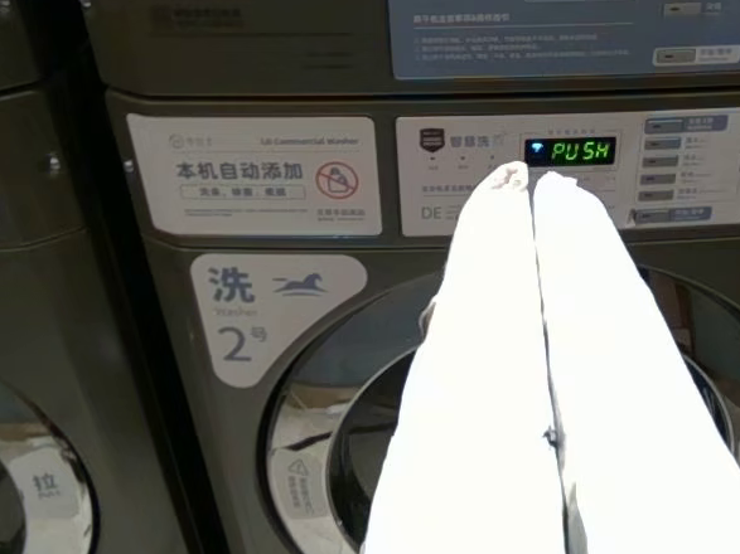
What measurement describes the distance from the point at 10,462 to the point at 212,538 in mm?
265

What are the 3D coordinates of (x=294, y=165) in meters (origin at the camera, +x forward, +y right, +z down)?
(0.642, -0.056, -0.086)

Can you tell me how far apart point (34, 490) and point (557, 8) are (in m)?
0.702

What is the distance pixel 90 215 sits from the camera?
73.4 cm

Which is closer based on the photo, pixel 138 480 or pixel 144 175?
pixel 144 175

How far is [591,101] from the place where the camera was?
591 millimetres

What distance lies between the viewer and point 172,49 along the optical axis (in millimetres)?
598

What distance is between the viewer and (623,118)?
23.55 inches

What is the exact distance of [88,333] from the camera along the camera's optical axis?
2.585ft

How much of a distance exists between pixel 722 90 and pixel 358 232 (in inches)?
11.78

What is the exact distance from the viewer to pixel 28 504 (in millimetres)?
898

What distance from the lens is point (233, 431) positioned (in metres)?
0.826

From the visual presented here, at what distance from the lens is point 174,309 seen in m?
0.747

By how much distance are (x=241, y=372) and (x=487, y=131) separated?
12.83 inches

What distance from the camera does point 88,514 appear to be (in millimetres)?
914

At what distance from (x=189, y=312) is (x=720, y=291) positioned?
461 millimetres

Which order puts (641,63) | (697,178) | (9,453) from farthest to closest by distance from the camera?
(9,453), (697,178), (641,63)

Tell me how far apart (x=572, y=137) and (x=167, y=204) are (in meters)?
0.323

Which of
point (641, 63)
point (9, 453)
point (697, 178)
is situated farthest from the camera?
point (9, 453)

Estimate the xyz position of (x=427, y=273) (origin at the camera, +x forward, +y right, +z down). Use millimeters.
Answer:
(694, 50, -3)

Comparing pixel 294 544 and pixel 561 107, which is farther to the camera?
pixel 294 544

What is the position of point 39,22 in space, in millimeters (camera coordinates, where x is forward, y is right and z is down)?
(641, -244, -191)

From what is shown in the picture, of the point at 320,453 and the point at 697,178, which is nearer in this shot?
the point at 697,178
